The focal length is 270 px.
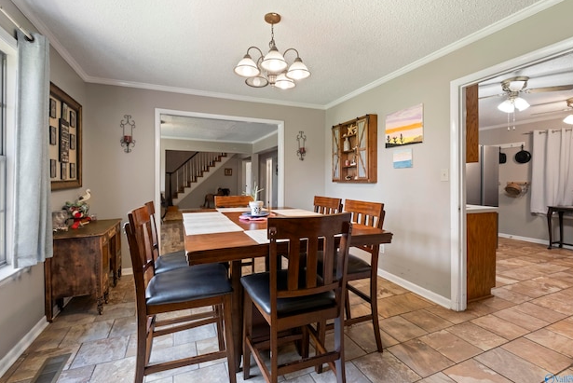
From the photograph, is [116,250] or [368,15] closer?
[368,15]

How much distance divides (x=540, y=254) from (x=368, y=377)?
4398 mm

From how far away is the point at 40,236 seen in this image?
183 cm

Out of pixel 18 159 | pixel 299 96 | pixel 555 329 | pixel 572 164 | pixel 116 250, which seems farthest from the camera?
pixel 572 164

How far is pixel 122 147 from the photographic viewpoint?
10.8 feet

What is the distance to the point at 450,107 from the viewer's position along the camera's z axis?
8.08 ft

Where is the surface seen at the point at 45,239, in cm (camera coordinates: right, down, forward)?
(-171, 34, 187)

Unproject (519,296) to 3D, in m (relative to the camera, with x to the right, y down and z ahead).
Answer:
(2.37, 1.07, 2.74)

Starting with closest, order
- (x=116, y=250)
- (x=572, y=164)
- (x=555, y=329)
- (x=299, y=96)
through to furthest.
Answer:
(x=555, y=329)
(x=116, y=250)
(x=299, y=96)
(x=572, y=164)

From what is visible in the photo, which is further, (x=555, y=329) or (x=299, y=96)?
(x=299, y=96)

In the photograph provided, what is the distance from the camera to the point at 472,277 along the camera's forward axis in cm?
256

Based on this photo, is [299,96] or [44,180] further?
[299,96]

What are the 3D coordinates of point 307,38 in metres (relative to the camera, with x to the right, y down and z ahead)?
(0.18, -1.31, 2.27)

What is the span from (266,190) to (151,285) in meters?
6.47

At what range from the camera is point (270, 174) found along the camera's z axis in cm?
781

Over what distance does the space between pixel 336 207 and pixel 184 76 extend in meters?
2.30

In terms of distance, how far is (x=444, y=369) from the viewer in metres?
1.67

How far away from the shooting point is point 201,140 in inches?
299

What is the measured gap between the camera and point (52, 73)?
7.53ft

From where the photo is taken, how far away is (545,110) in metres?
4.54

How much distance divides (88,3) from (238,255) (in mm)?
2040

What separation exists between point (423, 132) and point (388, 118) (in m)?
0.52

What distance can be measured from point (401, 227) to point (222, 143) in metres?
6.07
